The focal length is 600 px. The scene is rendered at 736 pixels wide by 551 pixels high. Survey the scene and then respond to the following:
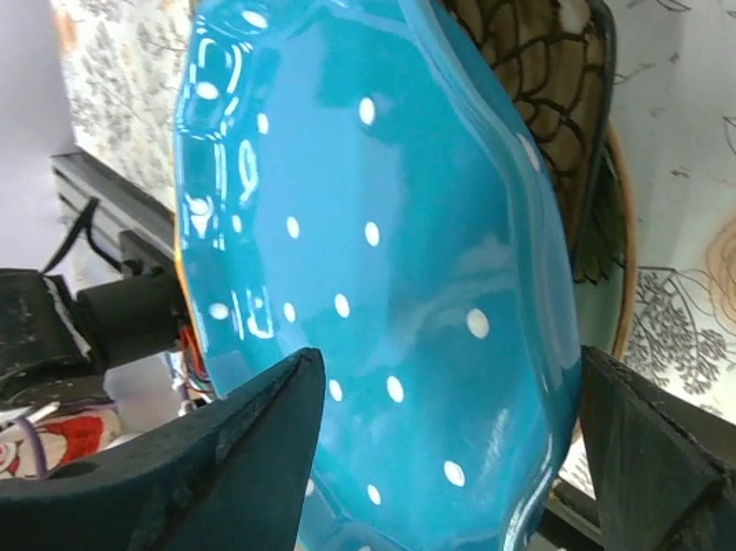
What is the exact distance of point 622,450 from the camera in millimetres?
102

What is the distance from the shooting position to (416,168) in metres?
0.154

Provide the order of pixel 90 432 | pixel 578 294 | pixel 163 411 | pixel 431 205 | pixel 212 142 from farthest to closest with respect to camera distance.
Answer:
1. pixel 90 432
2. pixel 163 411
3. pixel 212 142
4. pixel 578 294
5. pixel 431 205

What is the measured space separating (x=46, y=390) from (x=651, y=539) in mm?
414

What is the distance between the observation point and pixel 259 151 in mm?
215

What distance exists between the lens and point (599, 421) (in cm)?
11.9

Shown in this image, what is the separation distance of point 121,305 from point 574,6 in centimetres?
39.7

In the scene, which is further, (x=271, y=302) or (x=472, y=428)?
(x=271, y=302)

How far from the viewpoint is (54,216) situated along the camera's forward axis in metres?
0.724

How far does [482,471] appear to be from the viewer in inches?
6.06

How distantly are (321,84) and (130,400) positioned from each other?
0.625 meters

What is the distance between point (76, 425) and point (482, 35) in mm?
726

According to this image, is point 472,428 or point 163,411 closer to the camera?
point 472,428

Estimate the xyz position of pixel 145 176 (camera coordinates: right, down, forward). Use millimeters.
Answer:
(-172, -77, 495)

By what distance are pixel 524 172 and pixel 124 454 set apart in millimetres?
86

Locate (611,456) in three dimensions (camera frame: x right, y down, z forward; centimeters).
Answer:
(4.7, 3.5, 10.9)

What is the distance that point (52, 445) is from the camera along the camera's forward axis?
71.8cm

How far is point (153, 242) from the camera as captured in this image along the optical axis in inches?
19.84

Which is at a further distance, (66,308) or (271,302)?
(66,308)

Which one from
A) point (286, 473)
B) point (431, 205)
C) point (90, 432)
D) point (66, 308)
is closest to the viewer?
point (286, 473)

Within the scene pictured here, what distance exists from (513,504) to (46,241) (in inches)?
28.22

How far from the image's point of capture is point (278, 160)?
0.683ft

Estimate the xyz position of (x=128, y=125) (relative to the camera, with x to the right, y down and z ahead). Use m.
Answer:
(-0.184, -0.117, 0.494)
